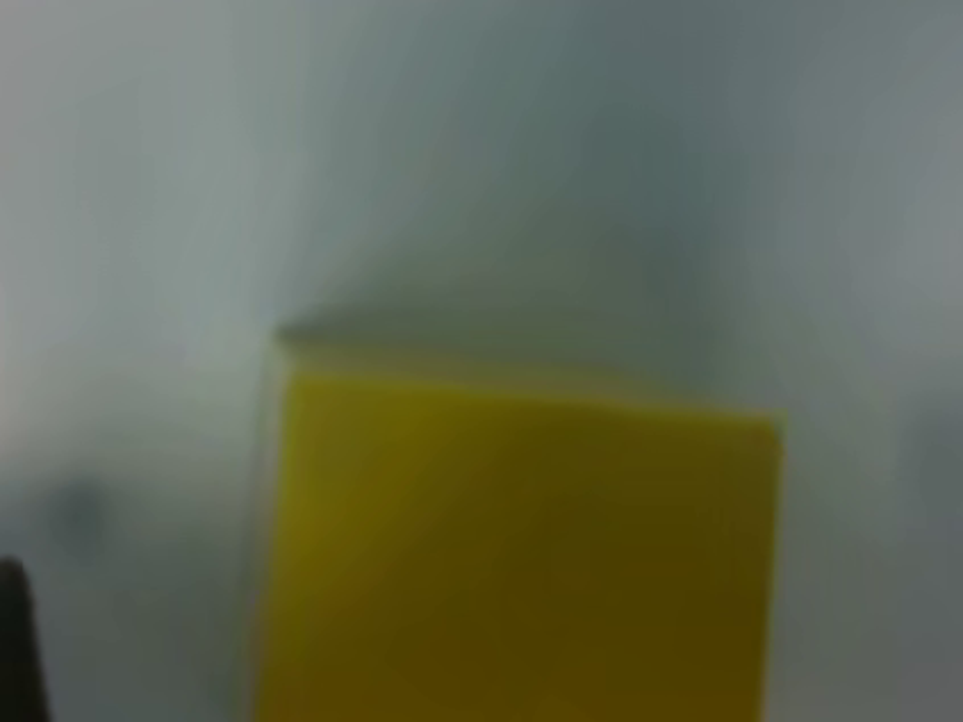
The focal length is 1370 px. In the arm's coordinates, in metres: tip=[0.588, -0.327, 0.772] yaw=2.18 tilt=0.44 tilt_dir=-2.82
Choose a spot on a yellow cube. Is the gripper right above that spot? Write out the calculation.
Yellow cube: at (517, 591)
Going straight down, the gripper lands at: (508, 623)
Offset right in the image ≈ -0.003 m
Offset up in the image ≈ 0.007 m
Image right, in the arm's axes = (cos(yaw), sin(yaw)) = (cos(2.18), sin(2.18)) = (-0.572, 0.820)
Image up, in the arm's axes = (-sin(yaw), cos(yaw)) = (-0.820, -0.572)
Move = offset right × image right + offset up × image up = -0.003 × (-0.572, 0.820) + 0.007 × (-0.820, -0.572) = (-0.004, -0.006) m
New position = tip + move = (0.588, -0.327) + (-0.004, -0.006) = (0.584, -0.333) m
Distance to move = √((-0.004)² + (-0.006)²) = 0.007 m
Lined up (within 0.02 m)? 0.007 < 0.02, so yes
